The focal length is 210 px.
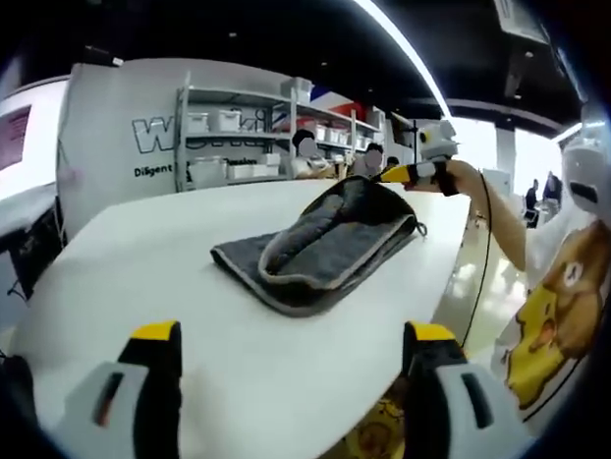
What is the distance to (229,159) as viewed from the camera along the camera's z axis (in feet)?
9.002

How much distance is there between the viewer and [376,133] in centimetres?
483.4

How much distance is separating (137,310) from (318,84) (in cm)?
460.1

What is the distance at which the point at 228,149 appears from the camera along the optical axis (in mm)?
2681

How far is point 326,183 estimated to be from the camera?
131.2 centimetres

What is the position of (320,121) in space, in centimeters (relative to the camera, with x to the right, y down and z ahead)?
(32.1, -220.2, 379.9)

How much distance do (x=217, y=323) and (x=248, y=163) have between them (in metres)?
3.135

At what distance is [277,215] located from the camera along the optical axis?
51.5 centimetres

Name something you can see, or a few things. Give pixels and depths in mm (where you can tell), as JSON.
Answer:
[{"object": "white table", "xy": [139, 249], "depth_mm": 290}, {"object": "printed white shirt", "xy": [562, 288]}, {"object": "dark grey towel", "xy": [315, 244], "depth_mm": 264}]

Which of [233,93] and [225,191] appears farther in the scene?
[233,93]

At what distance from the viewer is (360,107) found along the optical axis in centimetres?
466.1

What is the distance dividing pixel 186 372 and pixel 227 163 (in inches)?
119.21

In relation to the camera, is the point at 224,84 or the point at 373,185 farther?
the point at 224,84

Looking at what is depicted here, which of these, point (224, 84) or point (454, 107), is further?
point (454, 107)

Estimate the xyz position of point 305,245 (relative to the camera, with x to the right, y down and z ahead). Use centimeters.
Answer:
(0.1, 1.9, 25.2)

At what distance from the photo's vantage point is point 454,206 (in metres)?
0.764

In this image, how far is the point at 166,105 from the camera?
1843 millimetres

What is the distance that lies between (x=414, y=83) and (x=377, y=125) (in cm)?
159.5
